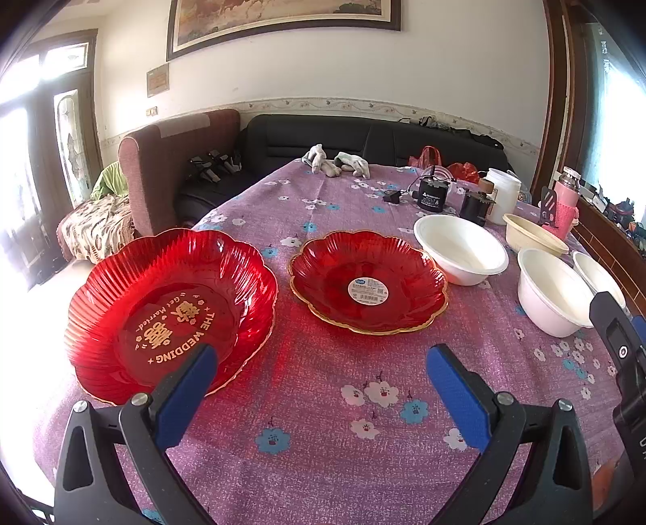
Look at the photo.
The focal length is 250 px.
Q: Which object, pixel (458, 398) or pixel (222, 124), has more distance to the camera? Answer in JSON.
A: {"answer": "pixel (222, 124)"}
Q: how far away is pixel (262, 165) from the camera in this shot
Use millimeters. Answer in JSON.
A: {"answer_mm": 1480}
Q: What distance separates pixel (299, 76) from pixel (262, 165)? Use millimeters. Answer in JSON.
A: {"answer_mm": 739}
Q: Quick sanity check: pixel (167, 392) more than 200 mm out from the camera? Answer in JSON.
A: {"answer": false}
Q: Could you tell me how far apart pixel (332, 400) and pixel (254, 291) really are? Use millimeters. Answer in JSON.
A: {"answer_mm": 113}
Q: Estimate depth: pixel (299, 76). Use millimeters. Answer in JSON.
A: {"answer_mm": 1349}
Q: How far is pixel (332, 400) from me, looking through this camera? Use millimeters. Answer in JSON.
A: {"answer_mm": 166}
